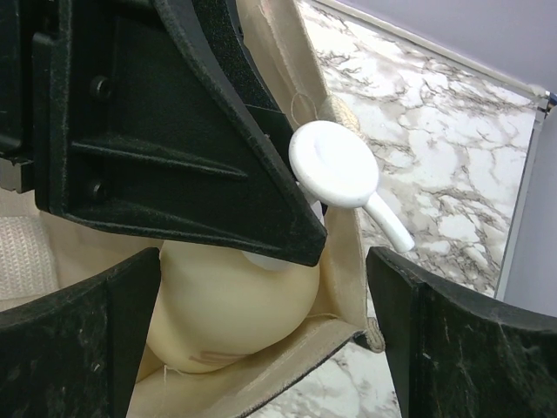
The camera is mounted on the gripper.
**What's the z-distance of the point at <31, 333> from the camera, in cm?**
6.9 cm

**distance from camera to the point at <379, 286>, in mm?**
134 mm

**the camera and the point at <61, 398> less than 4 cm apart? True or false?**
false

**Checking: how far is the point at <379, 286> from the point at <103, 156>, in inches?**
4.2 in

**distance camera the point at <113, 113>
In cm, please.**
9.6 cm

